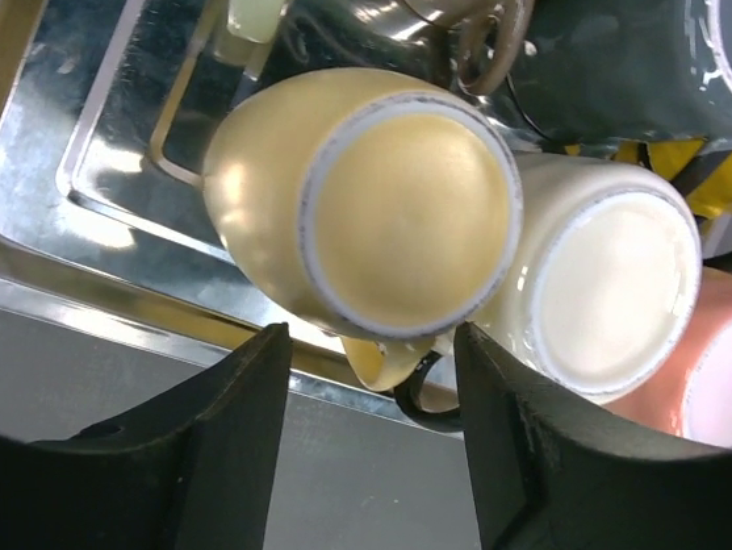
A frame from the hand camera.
What's the camera's distance to the pale yellow mug @ (387, 200)? Give it in centimetres. Answer in JSON.
Answer: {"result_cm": 11.1}
Tell me if the surface at (57, 179) is beyond 22cm from the camera. Answer in JSON.
Answer: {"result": false}
Report the depth value at the surface at (613, 24). Give it in centimetres. Answer in JSON.
Answer: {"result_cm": 16.8}
depth from camera for the surface at (563, 246)
Give it in centimetres. Answer in JSON.
Answer: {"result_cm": 15.2}
